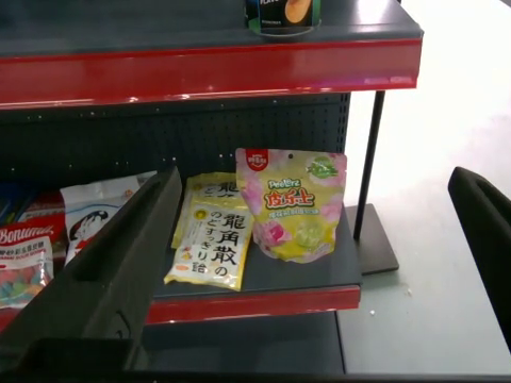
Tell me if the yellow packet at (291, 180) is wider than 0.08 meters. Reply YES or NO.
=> YES
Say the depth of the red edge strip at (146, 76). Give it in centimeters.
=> 27.8 centimeters
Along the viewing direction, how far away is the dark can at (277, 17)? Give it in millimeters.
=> 274 millimeters
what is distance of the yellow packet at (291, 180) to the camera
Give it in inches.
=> 21.5 inches
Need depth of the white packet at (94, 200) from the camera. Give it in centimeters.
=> 67.7 centimeters
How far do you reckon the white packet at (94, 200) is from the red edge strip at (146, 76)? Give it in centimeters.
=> 48.9 centimeters
